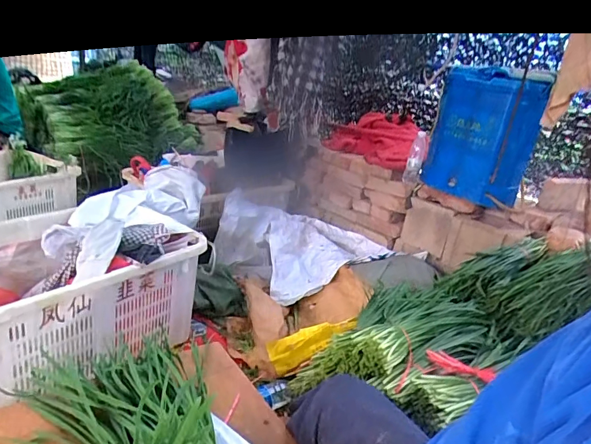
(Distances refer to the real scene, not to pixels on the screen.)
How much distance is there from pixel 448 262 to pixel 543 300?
1.676 feet

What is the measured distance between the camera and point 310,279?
5.202ft

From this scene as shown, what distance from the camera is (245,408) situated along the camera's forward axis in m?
0.737

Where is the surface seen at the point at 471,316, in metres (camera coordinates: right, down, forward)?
(0.420, 0.225, 1.003)

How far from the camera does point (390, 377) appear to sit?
80.3 cm

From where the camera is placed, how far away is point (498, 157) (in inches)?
53.23

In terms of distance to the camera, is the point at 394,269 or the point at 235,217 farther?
the point at 235,217

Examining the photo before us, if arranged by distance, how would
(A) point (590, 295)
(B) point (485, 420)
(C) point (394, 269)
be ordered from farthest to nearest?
(C) point (394, 269)
(A) point (590, 295)
(B) point (485, 420)

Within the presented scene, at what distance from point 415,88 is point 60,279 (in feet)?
5.444

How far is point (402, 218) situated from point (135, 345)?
111.9cm

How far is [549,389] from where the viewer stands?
0.771 feet

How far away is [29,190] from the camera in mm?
1659

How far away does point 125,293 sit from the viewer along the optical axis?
105.2 cm

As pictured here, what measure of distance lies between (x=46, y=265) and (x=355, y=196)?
1230 mm

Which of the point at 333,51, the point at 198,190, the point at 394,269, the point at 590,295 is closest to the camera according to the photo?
the point at 590,295

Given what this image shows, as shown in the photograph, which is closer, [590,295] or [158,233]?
[590,295]

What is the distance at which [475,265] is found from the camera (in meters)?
1.184

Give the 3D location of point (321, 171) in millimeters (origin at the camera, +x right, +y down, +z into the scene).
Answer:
(129, -253, 2110)

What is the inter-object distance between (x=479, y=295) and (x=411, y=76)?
1.233m

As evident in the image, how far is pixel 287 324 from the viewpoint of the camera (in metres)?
1.436

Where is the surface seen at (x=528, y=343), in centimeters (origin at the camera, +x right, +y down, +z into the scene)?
(52.4, 27.3, 94.4)

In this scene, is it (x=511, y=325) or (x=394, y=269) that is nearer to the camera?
(x=511, y=325)

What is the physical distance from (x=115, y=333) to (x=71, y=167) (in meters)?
1.107
